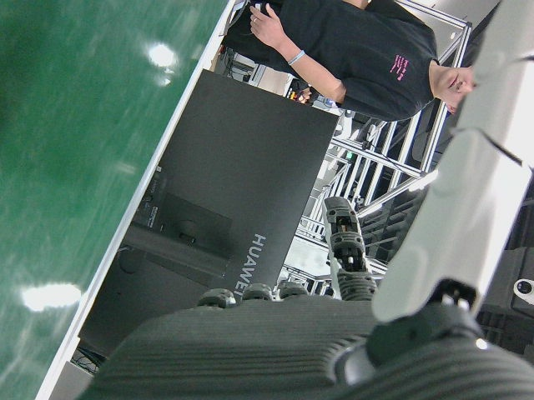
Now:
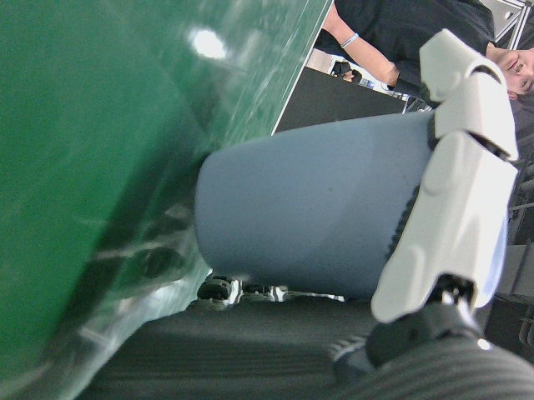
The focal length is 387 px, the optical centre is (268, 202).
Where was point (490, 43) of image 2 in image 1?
[432, 61]
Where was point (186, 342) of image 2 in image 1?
on the gripper
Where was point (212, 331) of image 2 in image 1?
on the gripper
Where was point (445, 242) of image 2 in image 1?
moved
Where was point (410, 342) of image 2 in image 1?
on the gripper
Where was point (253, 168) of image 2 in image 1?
out of view
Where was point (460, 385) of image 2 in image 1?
on the gripper
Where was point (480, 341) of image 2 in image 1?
on the gripper
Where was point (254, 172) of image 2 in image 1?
out of view
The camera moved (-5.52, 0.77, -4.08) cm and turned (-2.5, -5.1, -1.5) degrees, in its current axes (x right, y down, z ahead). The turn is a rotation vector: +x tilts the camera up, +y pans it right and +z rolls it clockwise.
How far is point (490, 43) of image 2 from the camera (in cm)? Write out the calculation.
In image 1: (432, 61)
Lens distortion: small
Without the rotation = (432, 61) rotated by (2.5, 5.1, 1.5) degrees = (482, 40)
Disparity in x = 482 − 490 = -8 px, too small to triangulate
Depth ≈ 147.0 cm
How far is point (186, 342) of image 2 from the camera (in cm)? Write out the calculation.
In image 1: it moves with the camera, so can't triangulate
Depth ≈ 8.3 cm
